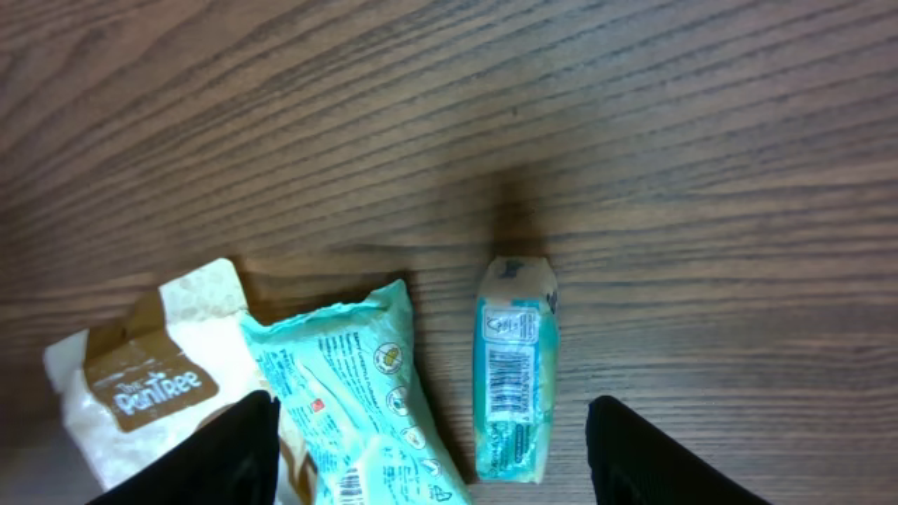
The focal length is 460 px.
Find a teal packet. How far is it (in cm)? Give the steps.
Location: (515, 334)
Endpoints: (474, 366), (555, 371)
Size in pixels = √((555 − 474)² + (371 − 366)²) = 81 px
Real size ≈ 2.8 cm
Depth = focal length × real size ÷ size in pixels = 460 × 2.8 ÷ 81 = 15.9 cm
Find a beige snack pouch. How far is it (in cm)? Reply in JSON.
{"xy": [148, 372], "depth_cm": 23.8}
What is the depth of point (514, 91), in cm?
18.0
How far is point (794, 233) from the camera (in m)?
0.17
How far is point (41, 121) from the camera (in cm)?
23.1
